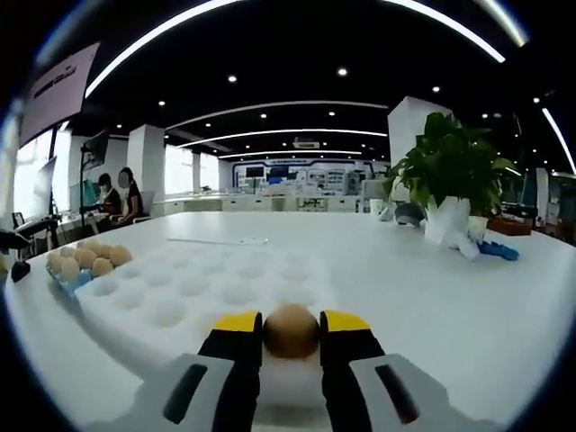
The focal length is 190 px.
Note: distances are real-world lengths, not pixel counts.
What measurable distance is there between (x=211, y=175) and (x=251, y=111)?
9.029 ft

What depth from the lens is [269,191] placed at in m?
2.912

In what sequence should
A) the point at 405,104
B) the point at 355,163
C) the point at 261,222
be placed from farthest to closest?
the point at 355,163, the point at 405,104, the point at 261,222

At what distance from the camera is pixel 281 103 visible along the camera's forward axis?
3453 mm

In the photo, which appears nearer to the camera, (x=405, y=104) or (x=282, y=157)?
(x=405, y=104)

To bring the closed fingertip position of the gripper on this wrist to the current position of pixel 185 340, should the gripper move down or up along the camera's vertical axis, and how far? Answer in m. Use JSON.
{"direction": "down", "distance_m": 0.028}

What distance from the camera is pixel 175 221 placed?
756mm

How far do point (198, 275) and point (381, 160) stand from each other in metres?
6.568

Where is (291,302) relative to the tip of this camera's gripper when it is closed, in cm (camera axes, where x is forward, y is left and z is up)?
(3.2, 1.1, -1.6)

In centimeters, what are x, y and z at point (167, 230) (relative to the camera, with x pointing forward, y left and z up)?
(57.8, 44.3, -2.8)

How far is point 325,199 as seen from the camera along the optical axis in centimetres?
279.0

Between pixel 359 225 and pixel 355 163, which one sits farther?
pixel 355 163

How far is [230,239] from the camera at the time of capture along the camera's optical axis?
0.484m

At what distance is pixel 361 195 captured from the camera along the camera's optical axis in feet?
8.915

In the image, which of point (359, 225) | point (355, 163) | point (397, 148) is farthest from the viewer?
point (355, 163)

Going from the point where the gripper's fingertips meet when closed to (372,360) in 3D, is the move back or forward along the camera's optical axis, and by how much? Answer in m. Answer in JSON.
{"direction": "back", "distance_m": 0.075}

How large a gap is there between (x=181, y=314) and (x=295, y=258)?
179 millimetres

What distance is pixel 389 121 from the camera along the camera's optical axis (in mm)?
3328

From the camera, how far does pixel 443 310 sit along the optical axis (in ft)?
0.498

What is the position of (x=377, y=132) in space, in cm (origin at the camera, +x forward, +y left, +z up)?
(465.6, -250.3, 262.5)

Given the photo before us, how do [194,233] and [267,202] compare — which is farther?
[267,202]

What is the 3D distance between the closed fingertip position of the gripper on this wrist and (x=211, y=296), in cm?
9.7

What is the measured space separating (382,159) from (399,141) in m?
2.766

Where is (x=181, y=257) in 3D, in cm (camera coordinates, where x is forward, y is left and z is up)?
(25.7, 17.1, -5.4)

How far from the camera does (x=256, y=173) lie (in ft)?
18.887

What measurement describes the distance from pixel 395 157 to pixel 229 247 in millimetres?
3901

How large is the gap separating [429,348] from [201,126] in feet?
19.564
